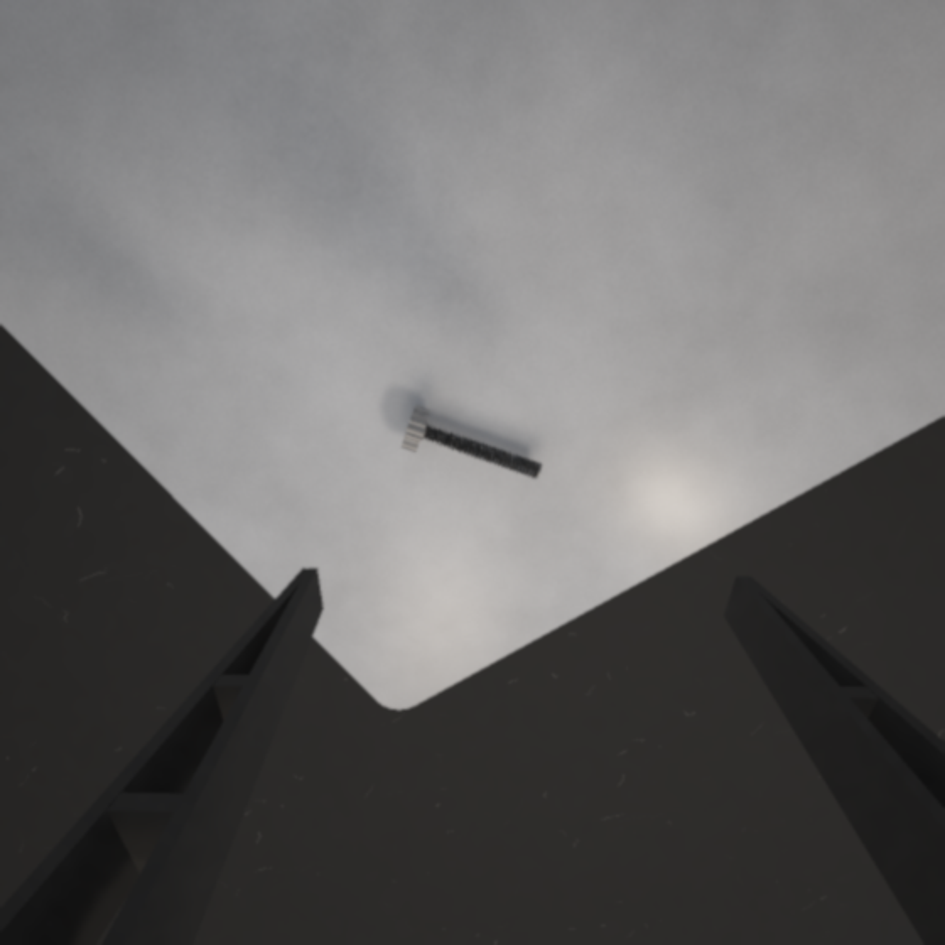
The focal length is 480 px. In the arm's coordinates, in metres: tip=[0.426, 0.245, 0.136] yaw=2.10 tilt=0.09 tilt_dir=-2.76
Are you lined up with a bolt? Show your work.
Bolt: at (464, 446)
Where the gripper would land: (501, 461)
Error right in the image ≈ -0.011 m
Error up in the image ≈ 0.005 m
Image right, in the arm's axes = (cos(yaw), sin(yaw)) = (cos(2.10), sin(2.10)) = (-0.505, 0.863)
Image up, in the arm's axes = (-sin(yaw), cos(yaw)) = (-0.863, -0.505)
Move = error right × image right + error up × image up = -0.011 × (-0.505, 0.863) + 0.005 × (-0.863, -0.505) = (0.001, -0.012) m
Target = tip + move = (0.426, 0.245) + (0.001, -0.012) = (0.427, 0.233) m
Length of the move = √(0.001² + (-0.012)²) = 0.012 m
Lined up (within 0.02 m)? 0.012 < 0.02, so yes
